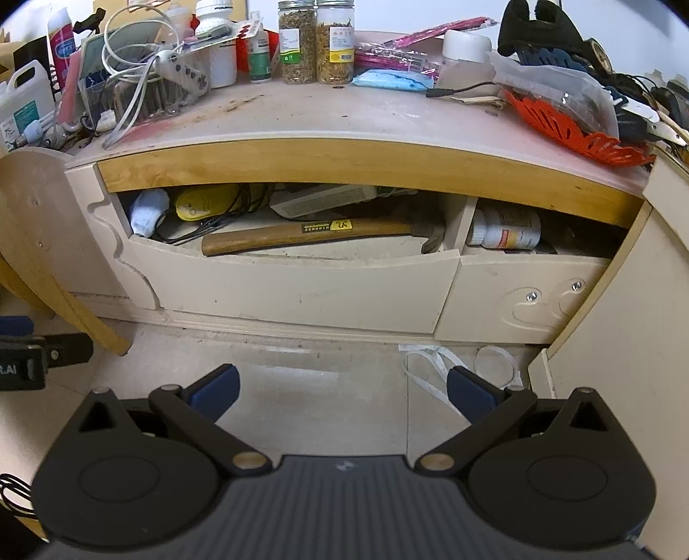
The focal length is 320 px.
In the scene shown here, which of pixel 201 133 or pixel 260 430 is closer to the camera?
pixel 201 133

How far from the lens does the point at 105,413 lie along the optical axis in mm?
67

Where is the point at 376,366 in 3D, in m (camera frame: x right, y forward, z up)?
(0.051, 0.497, -0.117)

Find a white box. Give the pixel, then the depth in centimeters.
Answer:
(323,200), 40.1 centimeters

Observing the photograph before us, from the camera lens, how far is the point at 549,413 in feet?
0.238

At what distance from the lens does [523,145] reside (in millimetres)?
265

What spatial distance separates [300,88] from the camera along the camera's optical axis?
390 millimetres

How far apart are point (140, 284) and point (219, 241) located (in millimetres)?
182

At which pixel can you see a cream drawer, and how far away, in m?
[301,293], 0.414 m

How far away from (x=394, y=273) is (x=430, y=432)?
9.37 inches

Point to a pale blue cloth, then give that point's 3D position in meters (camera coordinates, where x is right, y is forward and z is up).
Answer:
[146,213], at (-0.273, 0.372, 0.109)

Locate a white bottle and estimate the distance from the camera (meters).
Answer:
(504, 232), 0.367 meters

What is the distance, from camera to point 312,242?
405 millimetres

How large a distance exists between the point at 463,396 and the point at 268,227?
0.335 metres

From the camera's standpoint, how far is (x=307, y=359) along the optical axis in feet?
1.656

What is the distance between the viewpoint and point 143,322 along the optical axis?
1.761ft

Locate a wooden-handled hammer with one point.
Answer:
[310, 234]

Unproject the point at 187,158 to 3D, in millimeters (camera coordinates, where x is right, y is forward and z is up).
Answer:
(-161, 279, 136)

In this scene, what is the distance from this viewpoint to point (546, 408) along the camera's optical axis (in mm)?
74

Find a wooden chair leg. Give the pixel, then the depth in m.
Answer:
[77,310], 0.375 m

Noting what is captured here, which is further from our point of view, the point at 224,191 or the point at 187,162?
the point at 224,191

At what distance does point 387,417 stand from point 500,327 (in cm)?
20.8
